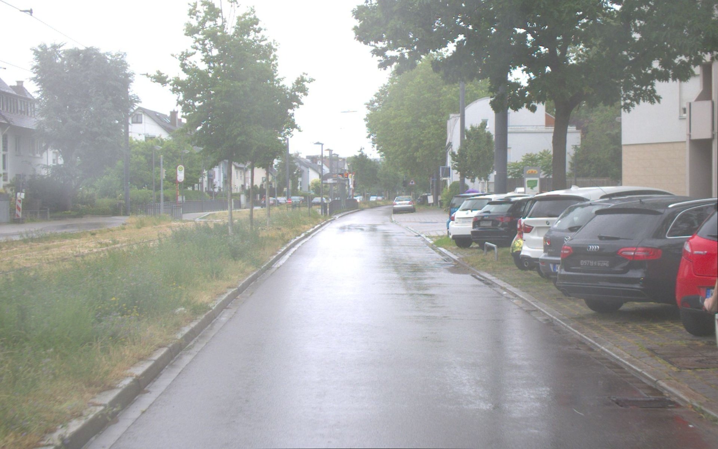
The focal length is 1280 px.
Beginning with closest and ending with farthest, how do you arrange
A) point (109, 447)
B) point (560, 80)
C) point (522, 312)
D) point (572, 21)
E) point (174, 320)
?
point (109, 447)
point (174, 320)
point (522, 312)
point (572, 21)
point (560, 80)

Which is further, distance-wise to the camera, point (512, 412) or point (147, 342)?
point (147, 342)

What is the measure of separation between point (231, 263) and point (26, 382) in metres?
13.9

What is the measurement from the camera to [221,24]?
97.7 feet

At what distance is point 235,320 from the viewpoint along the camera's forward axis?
15.2 meters

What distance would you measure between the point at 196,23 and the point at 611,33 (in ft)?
30.8

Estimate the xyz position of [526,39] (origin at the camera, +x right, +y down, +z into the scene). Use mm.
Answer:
(3751, -3962, 28332)

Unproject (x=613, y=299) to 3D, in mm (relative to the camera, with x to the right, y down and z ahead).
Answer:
(3056, 939, 15226)

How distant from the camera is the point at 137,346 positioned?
1109cm

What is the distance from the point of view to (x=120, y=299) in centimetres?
1339

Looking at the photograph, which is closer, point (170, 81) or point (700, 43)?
point (700, 43)

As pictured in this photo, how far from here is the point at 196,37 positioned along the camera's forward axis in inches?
1154

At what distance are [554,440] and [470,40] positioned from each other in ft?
65.6

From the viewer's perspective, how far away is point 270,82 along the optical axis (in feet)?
100

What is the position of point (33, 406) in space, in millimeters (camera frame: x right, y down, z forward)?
(-2087, 1195, 8282)

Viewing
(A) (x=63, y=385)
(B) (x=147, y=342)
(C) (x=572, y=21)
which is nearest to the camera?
(A) (x=63, y=385)

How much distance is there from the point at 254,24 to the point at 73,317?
1981cm

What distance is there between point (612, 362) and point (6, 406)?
21.8 feet

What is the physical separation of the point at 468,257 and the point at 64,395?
24.0 meters

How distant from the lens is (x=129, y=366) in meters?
10.2

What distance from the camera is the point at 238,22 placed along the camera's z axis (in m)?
29.7

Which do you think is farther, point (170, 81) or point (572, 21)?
point (170, 81)

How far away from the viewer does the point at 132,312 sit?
43.2ft
